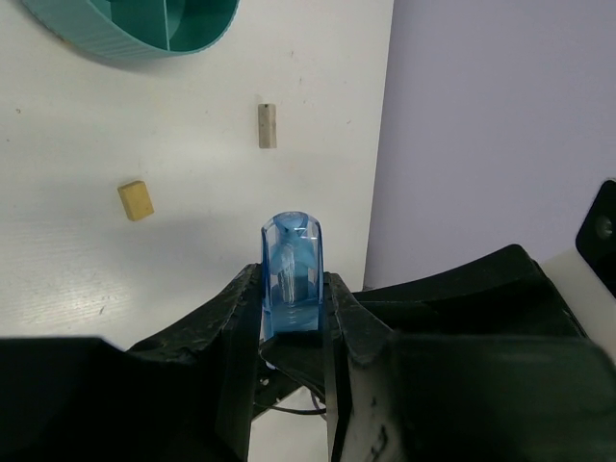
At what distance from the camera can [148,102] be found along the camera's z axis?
352mm

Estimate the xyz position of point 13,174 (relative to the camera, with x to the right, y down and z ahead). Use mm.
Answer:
(-218, -44, 277)

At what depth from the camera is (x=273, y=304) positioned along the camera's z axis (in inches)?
5.59

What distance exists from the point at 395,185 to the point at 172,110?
0.527 metres

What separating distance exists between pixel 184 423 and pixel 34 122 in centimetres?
31.1

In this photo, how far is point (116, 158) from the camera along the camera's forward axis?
33.6 centimetres

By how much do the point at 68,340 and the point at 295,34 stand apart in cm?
54.0

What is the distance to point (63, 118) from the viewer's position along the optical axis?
0.296 meters

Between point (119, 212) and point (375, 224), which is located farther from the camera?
point (375, 224)

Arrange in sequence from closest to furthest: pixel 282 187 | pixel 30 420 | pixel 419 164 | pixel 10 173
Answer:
pixel 30 420 < pixel 10 173 < pixel 282 187 < pixel 419 164

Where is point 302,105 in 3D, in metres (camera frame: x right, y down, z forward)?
(-0.008, -0.184, 0.538)

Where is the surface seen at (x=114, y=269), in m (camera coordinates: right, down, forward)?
(-0.182, 0.033, 0.353)

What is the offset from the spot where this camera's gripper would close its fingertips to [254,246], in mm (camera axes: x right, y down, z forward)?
(-66, 0, 357)

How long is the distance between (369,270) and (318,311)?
0.718m

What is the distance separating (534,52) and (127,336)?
0.739 m

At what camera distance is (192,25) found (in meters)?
0.315

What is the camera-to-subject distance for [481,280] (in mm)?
170

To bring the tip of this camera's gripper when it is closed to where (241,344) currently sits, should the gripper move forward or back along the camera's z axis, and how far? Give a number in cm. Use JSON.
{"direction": "back", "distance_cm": 5.2}

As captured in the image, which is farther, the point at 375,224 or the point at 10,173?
the point at 375,224

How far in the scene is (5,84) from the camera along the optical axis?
26.4 cm

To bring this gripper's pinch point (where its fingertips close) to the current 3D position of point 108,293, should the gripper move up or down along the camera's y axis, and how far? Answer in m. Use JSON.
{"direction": "down", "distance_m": 0.038}

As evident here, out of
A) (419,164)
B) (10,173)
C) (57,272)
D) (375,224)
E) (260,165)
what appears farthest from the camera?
(375,224)

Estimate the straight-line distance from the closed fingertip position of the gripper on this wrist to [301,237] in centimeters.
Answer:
2.5

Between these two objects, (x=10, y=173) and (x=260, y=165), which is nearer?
(x=10, y=173)

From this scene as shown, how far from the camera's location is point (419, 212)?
2.536 ft

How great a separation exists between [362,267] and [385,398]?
75.9 centimetres

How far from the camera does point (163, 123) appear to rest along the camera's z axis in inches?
14.45
